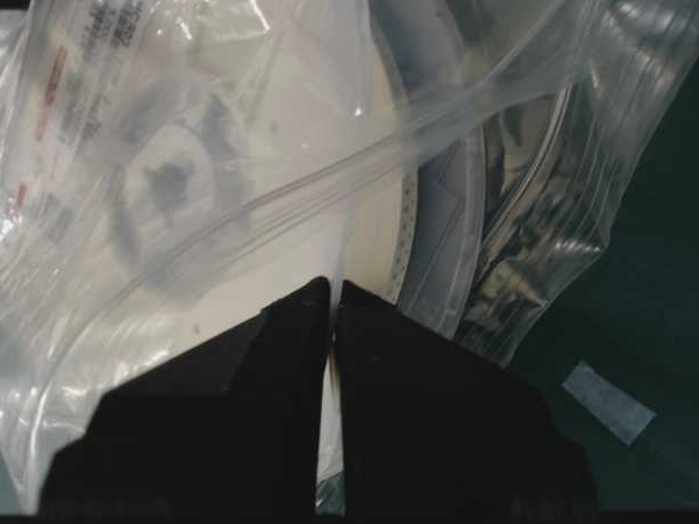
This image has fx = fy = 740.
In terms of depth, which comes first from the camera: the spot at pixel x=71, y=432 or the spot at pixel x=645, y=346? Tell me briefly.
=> The spot at pixel x=645, y=346 sits closer.
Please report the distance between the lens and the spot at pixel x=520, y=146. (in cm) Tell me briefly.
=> That's 15.9 centimeters.
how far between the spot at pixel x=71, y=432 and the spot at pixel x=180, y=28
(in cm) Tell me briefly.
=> About 13.3 centimeters, straight-line.
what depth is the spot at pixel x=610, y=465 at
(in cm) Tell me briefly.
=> It's 15.6 centimeters away.
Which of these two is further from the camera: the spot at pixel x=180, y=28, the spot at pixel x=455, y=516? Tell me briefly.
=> The spot at pixel x=180, y=28 is farther.
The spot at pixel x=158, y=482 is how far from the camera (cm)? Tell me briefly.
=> Its depth is about 7.9 centimeters.
